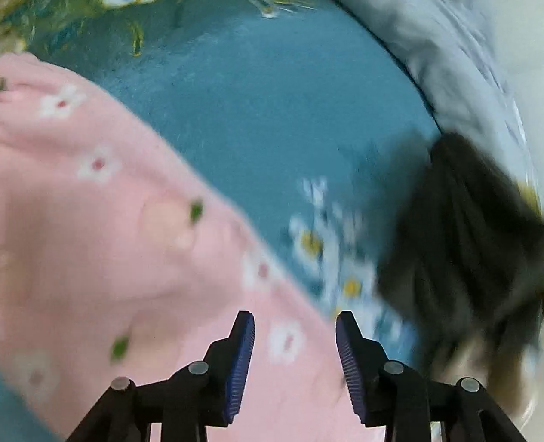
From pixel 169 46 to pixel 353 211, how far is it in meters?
0.228

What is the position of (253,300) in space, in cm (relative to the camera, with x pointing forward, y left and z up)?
(17.0, 1.2, -5.3)

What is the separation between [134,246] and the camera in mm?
138

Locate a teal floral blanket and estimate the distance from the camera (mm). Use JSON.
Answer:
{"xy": [260, 102], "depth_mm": 210}

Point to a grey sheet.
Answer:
[423,33]

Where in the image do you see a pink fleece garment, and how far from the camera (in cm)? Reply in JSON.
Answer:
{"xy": [92, 239], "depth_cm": 12.6}

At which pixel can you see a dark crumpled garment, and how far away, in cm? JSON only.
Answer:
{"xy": [471, 248], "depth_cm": 20.2}

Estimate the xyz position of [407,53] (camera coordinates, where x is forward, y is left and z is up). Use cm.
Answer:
(29.5, -19.1, 25.5)

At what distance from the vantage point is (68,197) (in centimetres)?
12.3

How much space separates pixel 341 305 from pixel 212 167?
0.525ft

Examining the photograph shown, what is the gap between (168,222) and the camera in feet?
0.490

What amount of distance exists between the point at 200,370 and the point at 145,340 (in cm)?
8.5

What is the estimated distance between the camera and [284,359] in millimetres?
174

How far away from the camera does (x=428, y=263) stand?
242 millimetres

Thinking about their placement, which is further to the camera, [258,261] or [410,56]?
[410,56]

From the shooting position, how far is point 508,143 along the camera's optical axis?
0.314 metres

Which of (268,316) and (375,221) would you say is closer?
(268,316)

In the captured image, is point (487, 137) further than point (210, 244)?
Yes

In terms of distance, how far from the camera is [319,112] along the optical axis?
0.236 m

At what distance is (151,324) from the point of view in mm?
137

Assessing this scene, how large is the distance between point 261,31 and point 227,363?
0.278 metres
